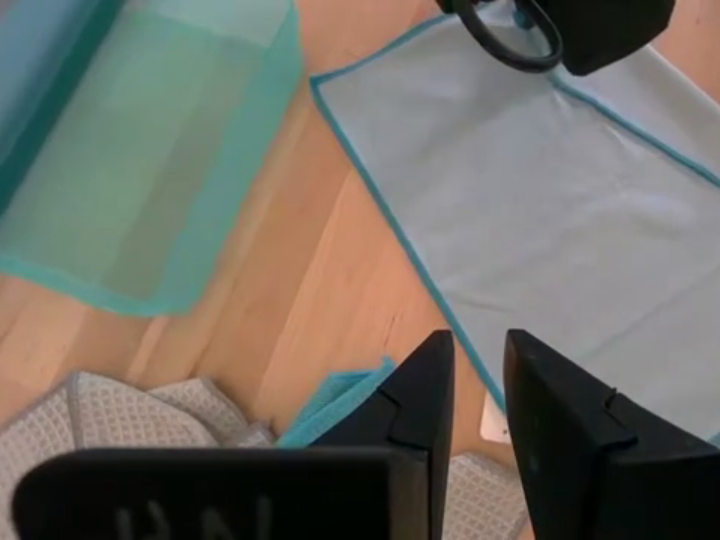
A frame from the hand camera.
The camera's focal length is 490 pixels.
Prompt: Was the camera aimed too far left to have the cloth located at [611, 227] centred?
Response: yes

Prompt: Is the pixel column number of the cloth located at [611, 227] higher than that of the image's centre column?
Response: yes

